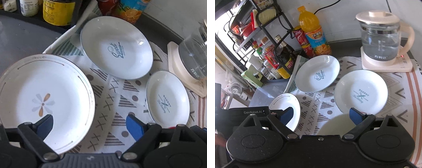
The distance of the flower plate near [42, 101] from the patterned cloth near [110, 101] is about 14.5 cm.
The patterned cloth near [110, 101] appears at a camera distance of 30.2 cm.
Measured from the camera, point [3, 105] is 20.9 cm away.
